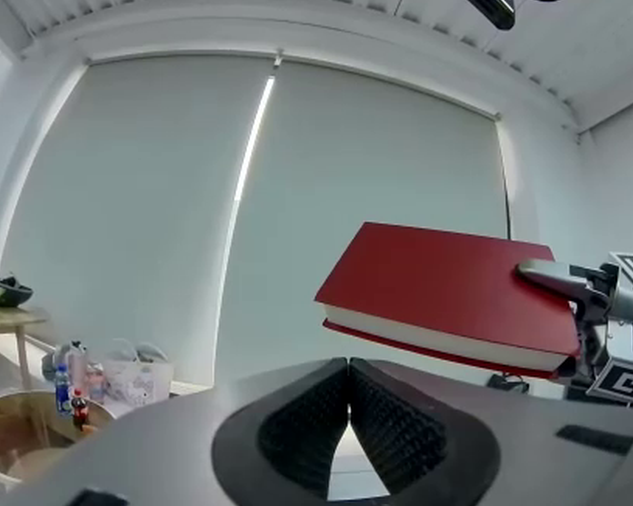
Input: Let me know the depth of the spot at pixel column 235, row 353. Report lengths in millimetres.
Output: Around 1094mm.
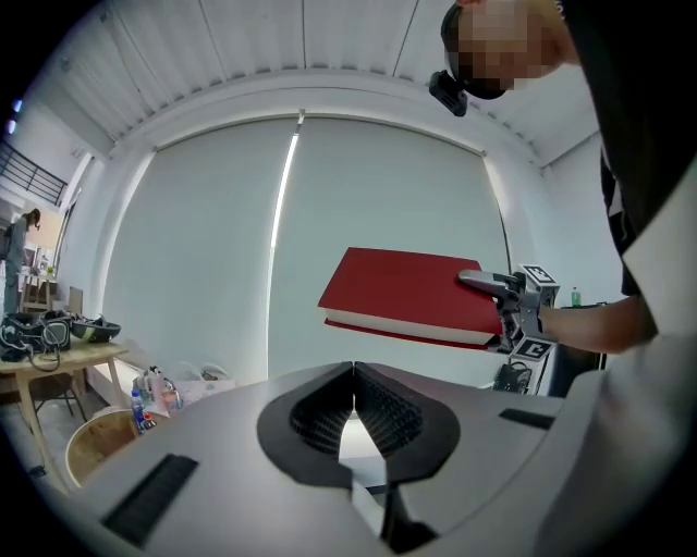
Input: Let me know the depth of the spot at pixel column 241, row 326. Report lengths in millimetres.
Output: Around 801mm.
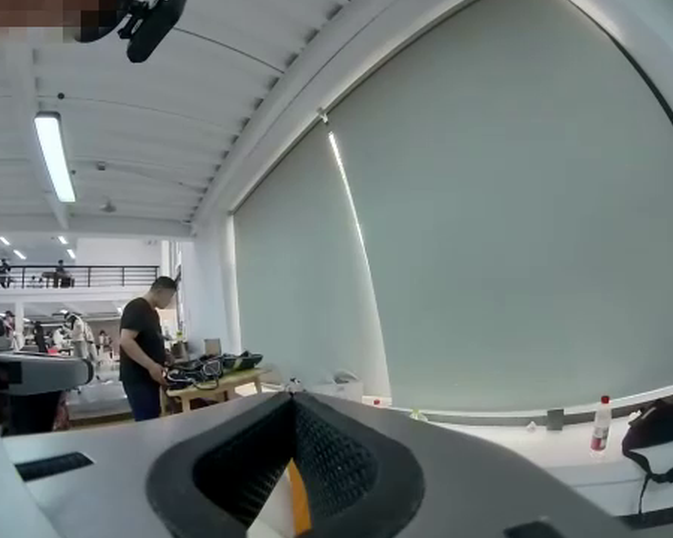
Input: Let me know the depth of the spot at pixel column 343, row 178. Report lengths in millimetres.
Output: Around 1515mm.
